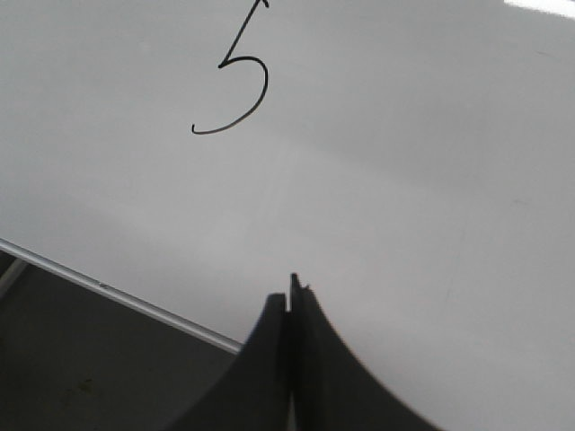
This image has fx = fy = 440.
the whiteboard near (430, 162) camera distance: 34 centimetres
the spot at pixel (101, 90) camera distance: 42 centimetres
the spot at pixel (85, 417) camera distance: 109 centimetres
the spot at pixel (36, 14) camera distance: 41 centimetres
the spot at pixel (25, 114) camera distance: 44 centimetres
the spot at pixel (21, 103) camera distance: 45 centimetres
